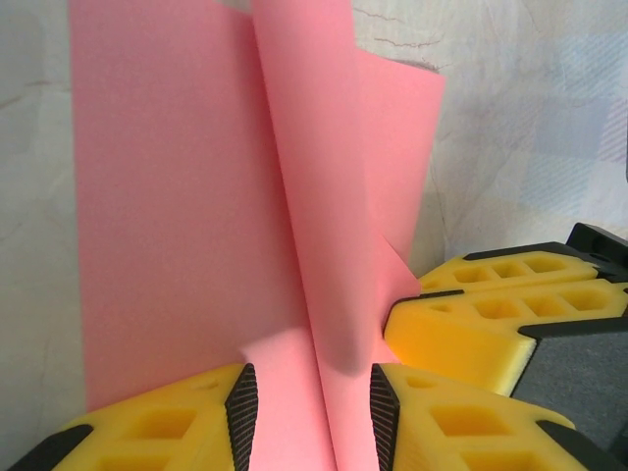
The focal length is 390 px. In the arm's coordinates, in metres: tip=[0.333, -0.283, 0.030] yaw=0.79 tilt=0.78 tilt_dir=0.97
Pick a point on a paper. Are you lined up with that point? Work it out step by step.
Paper: at (223, 245)
Spot straight below the gripper: (282, 362)
Gap right in the picture ~ -0.015 m
Gap up in the picture ~ 0.037 m
Picture right, in the arm's axes = (cos(yaw), sin(yaw)) = (cos(0.79), sin(0.79)) = (0.704, 0.710)
Picture up, in the arm's axes = (-sin(yaw), cos(yaw)) = (-0.710, 0.704)
Move = gap right * picture right + gap up * picture up = -0.015 * (0.704, 0.710) + 0.037 * (-0.710, 0.704) = (-0.037, 0.015) m
Target = tip + move = (0.333, -0.283) + (-0.037, 0.015) = (0.296, -0.268) m
Distance to move = sqrt((-0.037)**2 + 0.015**2) = 0.040 m
Lined up (within 0.02 m)? 0.040 >= 0.02, so no
